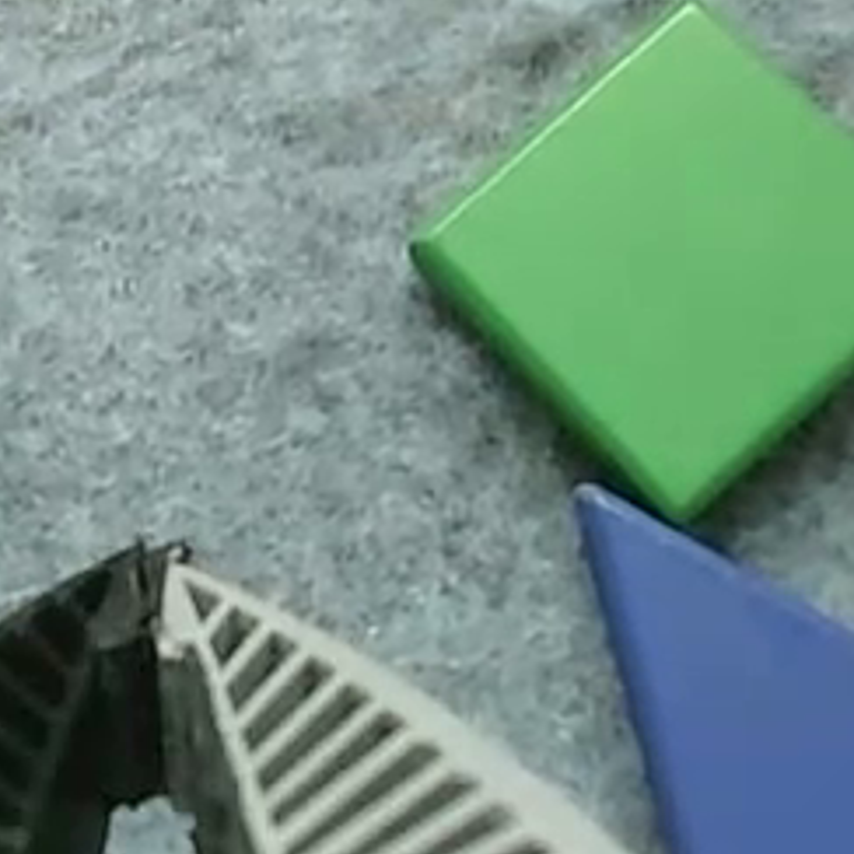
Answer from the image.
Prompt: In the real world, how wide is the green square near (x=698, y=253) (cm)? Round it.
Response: 4 cm

